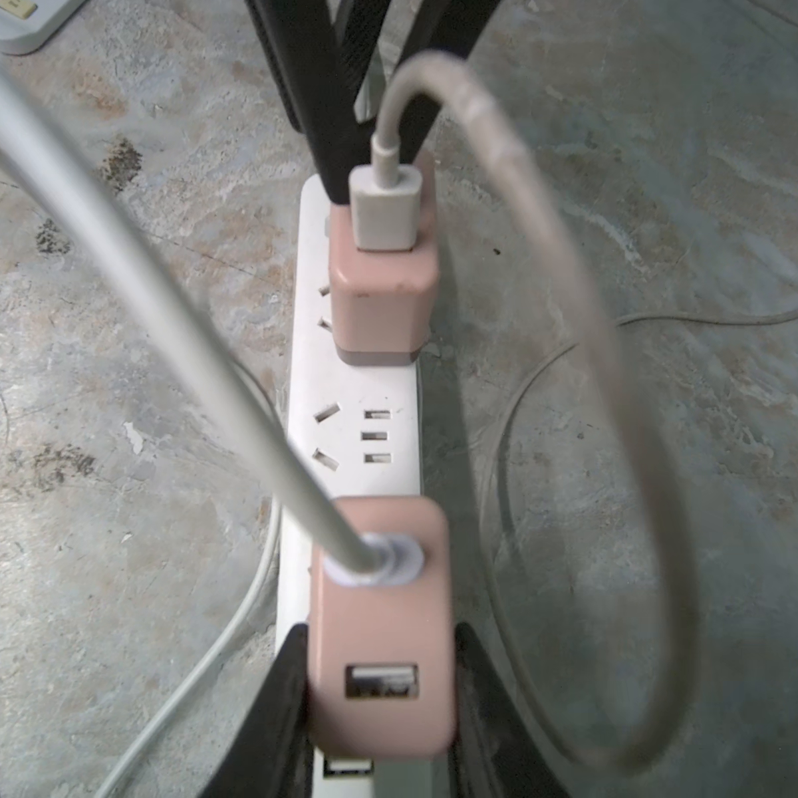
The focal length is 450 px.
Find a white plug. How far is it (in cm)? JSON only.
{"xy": [385, 187], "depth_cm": 8.6}
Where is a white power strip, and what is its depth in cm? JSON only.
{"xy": [354, 408], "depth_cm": 12.9}
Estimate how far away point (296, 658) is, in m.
0.08
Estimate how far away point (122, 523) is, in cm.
15.4
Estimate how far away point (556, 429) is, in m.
0.18
